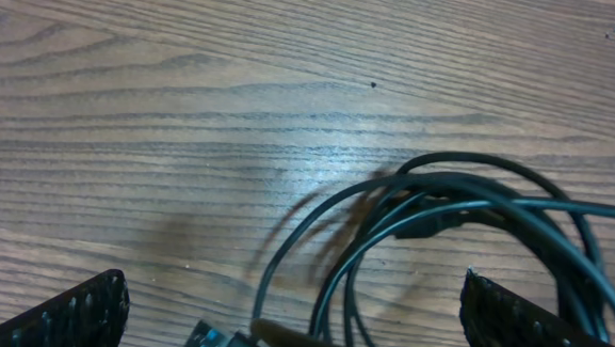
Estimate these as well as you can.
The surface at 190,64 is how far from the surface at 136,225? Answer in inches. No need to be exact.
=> Best guess: 4 inches.
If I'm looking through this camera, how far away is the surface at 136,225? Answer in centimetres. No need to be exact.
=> I'd estimate 19 centimetres.
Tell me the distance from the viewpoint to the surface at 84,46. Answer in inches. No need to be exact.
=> Looks like 8 inches.
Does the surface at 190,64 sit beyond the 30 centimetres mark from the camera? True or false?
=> False
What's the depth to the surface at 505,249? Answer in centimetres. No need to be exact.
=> Its depth is about 22 centimetres.
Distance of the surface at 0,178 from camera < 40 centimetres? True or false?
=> True
